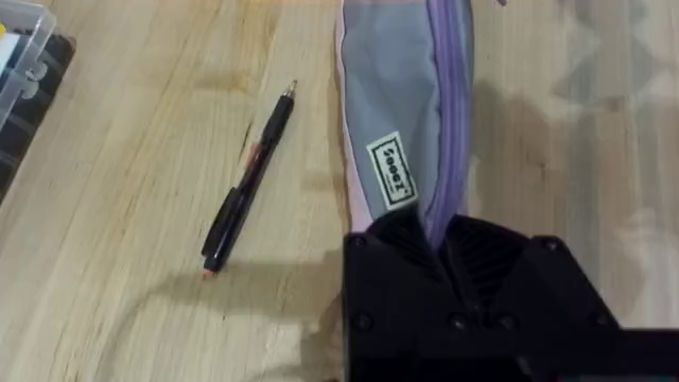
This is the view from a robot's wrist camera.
What's the camera's distance to point [83, 317]? Use a full sentence.
The photo places point [83, 317] at a depth of 22.5 centimeters.
What's the camera's distance to point [506, 111]? Use a full sentence.
The photo places point [506, 111] at a depth of 28.8 centimeters.
What's the camera's distance to point [502, 27]? Use a full sentence.
The photo places point [502, 27] at a depth of 31.3 centimeters.
